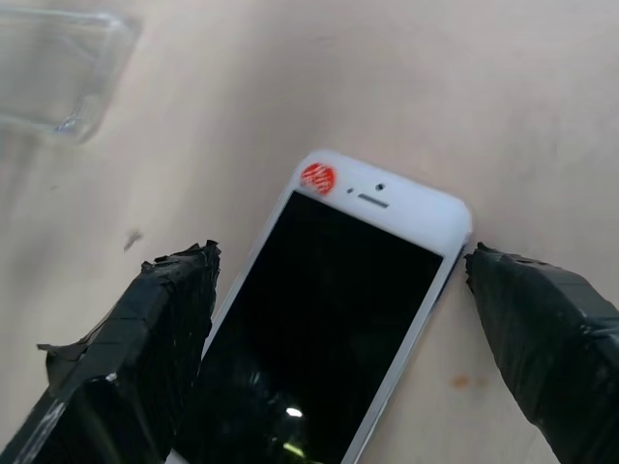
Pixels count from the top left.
Q1. What's the distance from my viewpoint to the surface at (320, 115)? Report lengths in centimetres.
A1. about 13.7cm

Q2. From this vantage point, how far off is the surface at (132, 177)? Report lengths in centimetres.
A2. about 16.5cm

Q3. Assess if the surface at (536, 257) is at a larger distance from the camera than the surface at (479, 16). (yes/no)
A3. no

Q4. Depth to the surface at (101, 267), please. Report lengths in centimetres.
A4. about 15.9cm

Q5. Let me know whether the surface at (244, 184) is farther from the camera than 20cm. (yes/no)
A5. no

Q6. the depth at the surface at (422, 117)? Report lengths in centimetres.
A6. about 12.4cm

Q7. how far between the surface at (422, 117) and the surface at (479, 16)
Report lengths in centimetres.
A7. about 4.0cm

